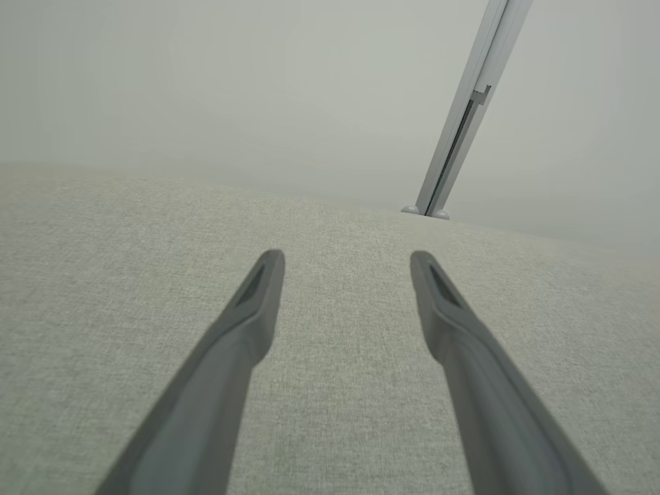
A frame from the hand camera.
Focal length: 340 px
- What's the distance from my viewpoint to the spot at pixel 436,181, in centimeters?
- Approx. 70 centimeters.
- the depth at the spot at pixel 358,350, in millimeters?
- Approx. 214 millimeters.
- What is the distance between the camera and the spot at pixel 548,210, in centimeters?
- Approx. 72 centimeters.
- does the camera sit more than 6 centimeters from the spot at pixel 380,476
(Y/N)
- Y.
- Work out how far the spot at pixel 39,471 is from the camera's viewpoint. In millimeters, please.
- Approx. 142 millimeters.
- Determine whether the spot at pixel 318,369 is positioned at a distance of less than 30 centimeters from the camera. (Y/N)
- Y.
